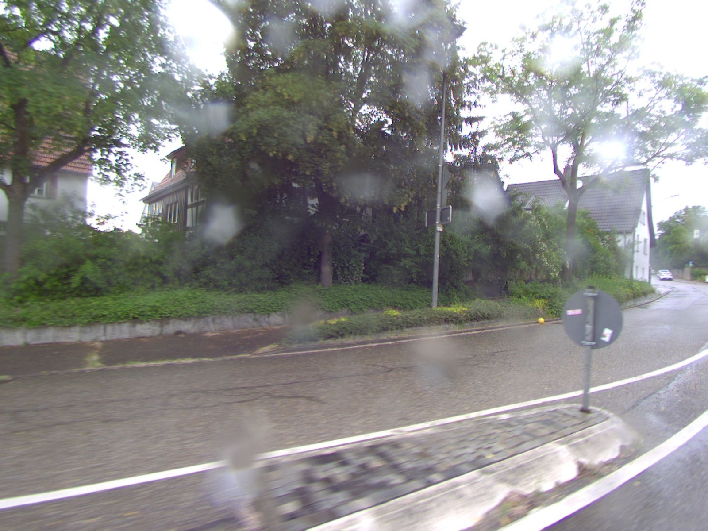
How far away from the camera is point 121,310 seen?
10.2 metres

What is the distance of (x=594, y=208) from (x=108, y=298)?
36483 millimetres

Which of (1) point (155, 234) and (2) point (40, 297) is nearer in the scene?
(2) point (40, 297)

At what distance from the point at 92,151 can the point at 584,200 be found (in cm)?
3662

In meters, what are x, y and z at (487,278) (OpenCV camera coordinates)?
(6.04, 0.58, 19.79)

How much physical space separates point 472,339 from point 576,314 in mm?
5663

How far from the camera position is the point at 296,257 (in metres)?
14.2

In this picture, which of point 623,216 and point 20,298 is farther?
point 623,216

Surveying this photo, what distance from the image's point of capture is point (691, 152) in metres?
16.0

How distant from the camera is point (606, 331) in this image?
4450mm

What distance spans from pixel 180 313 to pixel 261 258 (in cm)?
267

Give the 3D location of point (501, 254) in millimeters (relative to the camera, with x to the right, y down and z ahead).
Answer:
(6526, -485, 19413)

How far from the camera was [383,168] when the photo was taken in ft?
41.0

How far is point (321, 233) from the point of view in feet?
46.1

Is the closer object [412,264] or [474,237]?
[412,264]

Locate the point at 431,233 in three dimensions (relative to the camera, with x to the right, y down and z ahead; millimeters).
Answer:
(2878, -1143, 16356)

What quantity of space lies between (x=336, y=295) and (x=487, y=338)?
487cm

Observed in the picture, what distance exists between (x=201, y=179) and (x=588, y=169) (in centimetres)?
1485

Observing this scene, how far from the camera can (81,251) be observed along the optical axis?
10.7m

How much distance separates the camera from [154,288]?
11.7 meters

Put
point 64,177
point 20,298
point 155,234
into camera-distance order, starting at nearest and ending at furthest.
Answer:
1. point 20,298
2. point 155,234
3. point 64,177

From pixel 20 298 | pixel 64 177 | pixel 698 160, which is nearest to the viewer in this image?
pixel 20 298

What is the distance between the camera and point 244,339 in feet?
32.1
